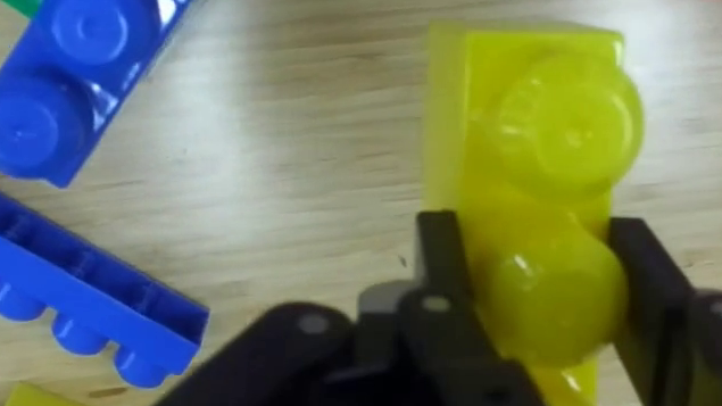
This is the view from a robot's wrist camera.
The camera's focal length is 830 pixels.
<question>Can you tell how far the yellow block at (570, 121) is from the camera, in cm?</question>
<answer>Approximately 14.2 cm.</answer>
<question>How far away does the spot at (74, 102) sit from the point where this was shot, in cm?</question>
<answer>Approximately 21.1 cm.</answer>
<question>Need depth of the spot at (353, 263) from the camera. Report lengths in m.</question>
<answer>Approximately 0.407 m.</answer>
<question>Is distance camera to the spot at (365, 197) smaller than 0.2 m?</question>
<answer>No.</answer>
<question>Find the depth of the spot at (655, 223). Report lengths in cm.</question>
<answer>Approximately 41.7 cm.</answer>
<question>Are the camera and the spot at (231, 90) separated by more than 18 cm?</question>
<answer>Yes.</answer>
